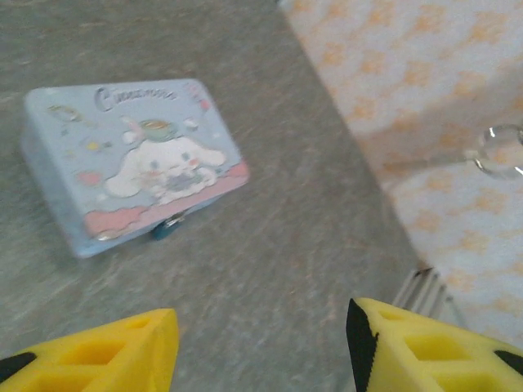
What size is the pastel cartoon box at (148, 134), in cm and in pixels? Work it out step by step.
Real size ≈ 18.3 cm
Opposite edges: (39, 184), (214, 105)
Size in pixels = √((214 − 39)² + (184 − 105)²) = 192 px
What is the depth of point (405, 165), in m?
0.686
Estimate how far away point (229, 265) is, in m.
0.380
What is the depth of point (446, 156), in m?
0.630
